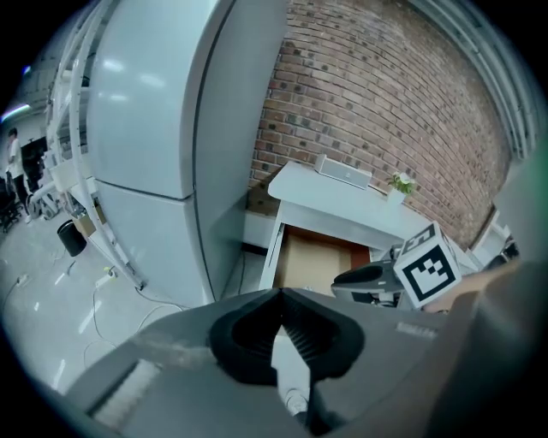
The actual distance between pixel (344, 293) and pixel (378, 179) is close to 81.2 cm.
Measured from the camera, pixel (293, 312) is 8.5 cm away.
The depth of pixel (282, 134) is 61.5 cm.
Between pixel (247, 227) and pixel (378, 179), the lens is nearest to pixel (378, 179).
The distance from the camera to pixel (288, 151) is 66.2 cm.
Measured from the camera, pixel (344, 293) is 18.4 cm away.
